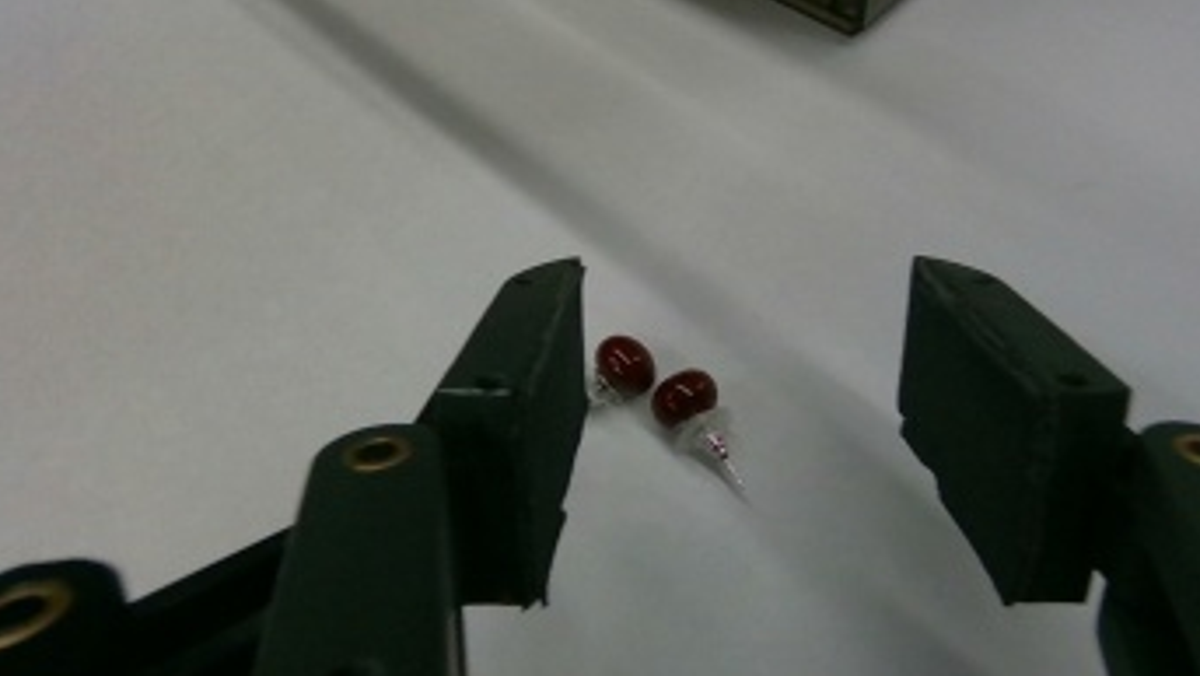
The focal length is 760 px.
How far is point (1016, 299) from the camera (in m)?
0.084
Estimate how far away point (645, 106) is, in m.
0.174
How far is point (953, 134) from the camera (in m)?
0.161
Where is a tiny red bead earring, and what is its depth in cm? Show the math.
Position in the image: (683, 397)
Opposite edges: (674, 376), (725, 479)
Size in the image = √((725 - 674)² + (479 - 376)²) = 115 px
True size ≈ 1.9 cm
Depth = focal length · true size / size in the image = 760 · 1.9 / 115 = 12.6 cm
